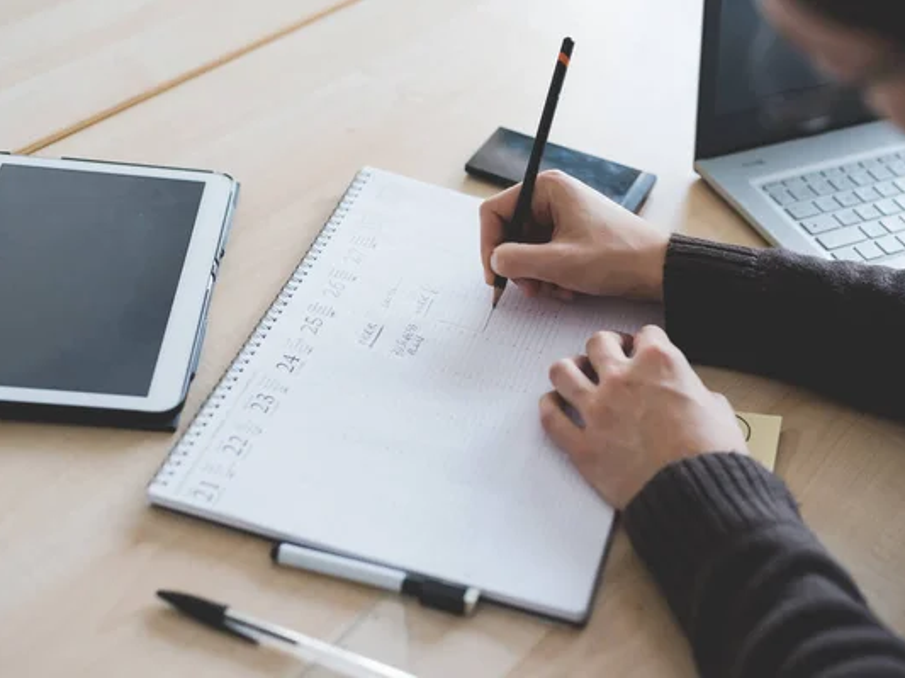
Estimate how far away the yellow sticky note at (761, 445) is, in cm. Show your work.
Edge pixels: (769, 414), (769, 470)
Real span across the view ~ 4.1 cm
Apparent span = 470 - 414 = 56 px
Focal length ~ 1090 px
Depth = focal length * real span / apparent span = 1090 * 4.1 / 56 = 79.8 cm
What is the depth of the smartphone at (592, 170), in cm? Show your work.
Edge pixels: (476, 150), (644, 203)
Real span across the view ~ 16.7 cm
Apparent span = sqrt((644 - 476)**2 + (203 - 150)**2) = 176 px
Depth = focal length * real span / apparent span = 1090 * 16.7 / 176 = 103.4 cm
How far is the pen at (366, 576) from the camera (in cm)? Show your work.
Edge pixels: (271, 550), (476, 604)
Real span across the view ~ 13.5 cm
Apparent span = sqrt((476 - 271)**2 + (604 - 550)**2) = 212 px
Depth = focal length * real span / apparent span = 1090 * 13.5 / 212 = 69.4 cm
